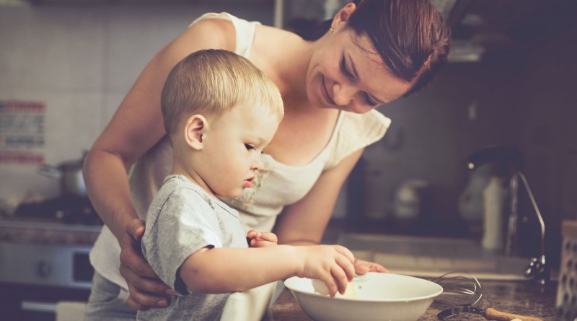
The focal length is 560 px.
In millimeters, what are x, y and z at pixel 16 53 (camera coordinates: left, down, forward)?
(1235, -484, 2551)

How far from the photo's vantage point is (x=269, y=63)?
112 cm

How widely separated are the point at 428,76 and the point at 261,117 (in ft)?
1.31

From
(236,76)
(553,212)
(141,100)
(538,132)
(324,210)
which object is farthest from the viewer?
(538,132)

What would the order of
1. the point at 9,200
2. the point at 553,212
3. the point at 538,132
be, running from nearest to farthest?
the point at 553,212 < the point at 538,132 < the point at 9,200

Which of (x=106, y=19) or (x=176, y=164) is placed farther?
(x=106, y=19)

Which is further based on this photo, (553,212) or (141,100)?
(553,212)

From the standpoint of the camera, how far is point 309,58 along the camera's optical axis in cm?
109

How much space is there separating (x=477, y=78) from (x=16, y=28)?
2037 millimetres

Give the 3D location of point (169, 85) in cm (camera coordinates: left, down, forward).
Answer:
(17, -10, 79)

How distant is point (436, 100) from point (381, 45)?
4.93ft

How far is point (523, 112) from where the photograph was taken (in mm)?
2125

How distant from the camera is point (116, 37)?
2.53m

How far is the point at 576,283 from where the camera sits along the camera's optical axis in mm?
624

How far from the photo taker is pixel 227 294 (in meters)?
0.74

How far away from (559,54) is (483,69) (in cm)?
70

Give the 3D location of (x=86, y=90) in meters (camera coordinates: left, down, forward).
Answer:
(0.91, -0.32, 2.54)

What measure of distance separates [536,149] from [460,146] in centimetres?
52

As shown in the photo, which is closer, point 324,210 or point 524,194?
point 324,210

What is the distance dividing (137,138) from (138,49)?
1625mm

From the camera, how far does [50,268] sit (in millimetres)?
1883

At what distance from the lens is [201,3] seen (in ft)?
8.11

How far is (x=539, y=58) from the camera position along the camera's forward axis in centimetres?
186
